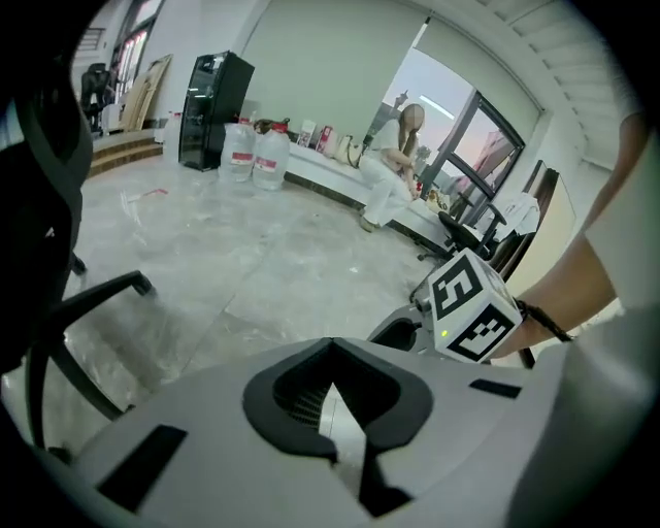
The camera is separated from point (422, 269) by 1.300 m.
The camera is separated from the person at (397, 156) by 1.129 m.
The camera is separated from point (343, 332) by 0.568 m.
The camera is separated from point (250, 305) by 0.491 m.
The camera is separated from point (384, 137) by 1.110 m.
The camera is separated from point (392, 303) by 0.809 m.
